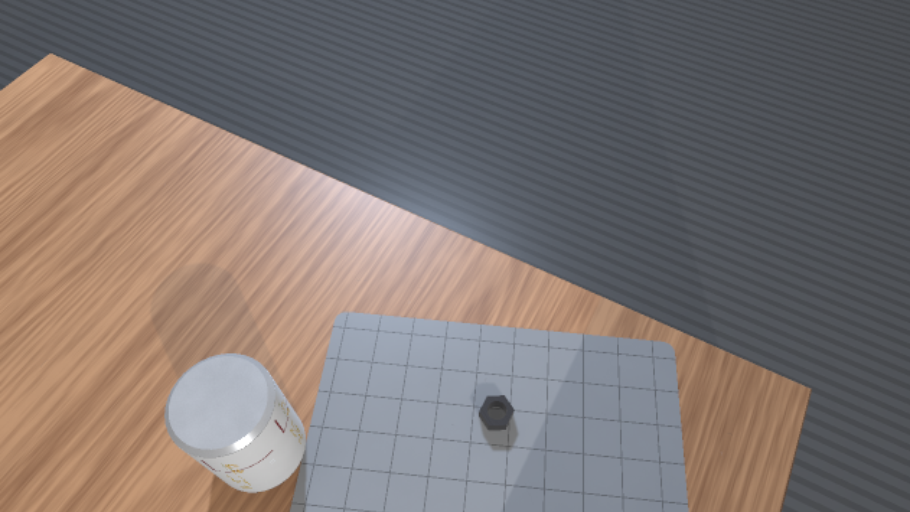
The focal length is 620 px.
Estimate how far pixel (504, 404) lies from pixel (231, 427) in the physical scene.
219mm
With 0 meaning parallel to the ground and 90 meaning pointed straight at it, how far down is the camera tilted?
57 deg
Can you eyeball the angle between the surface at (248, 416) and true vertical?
90 deg
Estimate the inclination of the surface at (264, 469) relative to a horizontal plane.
90 deg
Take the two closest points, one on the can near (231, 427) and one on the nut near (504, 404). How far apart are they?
145mm
